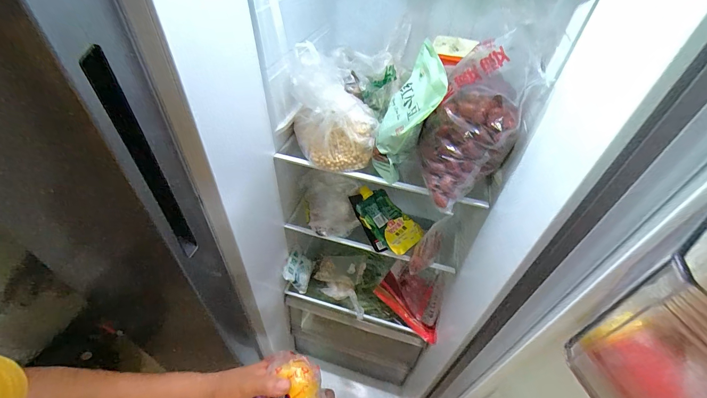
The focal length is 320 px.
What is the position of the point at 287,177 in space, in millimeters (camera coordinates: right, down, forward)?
(-153, -50, 736)

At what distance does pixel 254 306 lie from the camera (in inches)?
28.57

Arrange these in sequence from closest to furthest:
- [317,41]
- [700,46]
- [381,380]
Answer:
[700,46]
[317,41]
[381,380]

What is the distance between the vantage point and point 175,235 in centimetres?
46.3

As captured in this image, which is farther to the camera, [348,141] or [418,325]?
[418,325]

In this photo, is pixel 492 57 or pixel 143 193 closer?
pixel 143 193

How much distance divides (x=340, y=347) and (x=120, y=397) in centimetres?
77.8

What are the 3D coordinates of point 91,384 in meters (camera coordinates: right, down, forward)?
(-0.285, 0.202, 0.348)

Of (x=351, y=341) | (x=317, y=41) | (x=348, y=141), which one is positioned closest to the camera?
(x=348, y=141)

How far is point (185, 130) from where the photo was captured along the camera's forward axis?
41.9cm

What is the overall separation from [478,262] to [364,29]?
0.562 metres

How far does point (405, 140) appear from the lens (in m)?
0.515

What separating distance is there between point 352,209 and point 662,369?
0.624 meters

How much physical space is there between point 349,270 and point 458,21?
66.5cm

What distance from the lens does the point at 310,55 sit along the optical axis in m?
0.484

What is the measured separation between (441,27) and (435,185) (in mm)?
397

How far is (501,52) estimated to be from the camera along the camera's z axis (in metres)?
0.466

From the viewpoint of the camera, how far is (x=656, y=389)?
0.129 metres

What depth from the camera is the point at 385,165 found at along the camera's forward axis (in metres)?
0.563

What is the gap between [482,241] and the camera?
0.605 metres

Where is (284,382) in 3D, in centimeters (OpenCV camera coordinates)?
(-7.7, 20.6, 35.8)

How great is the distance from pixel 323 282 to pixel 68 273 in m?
0.643

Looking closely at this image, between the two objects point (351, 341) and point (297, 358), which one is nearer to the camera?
point (297, 358)
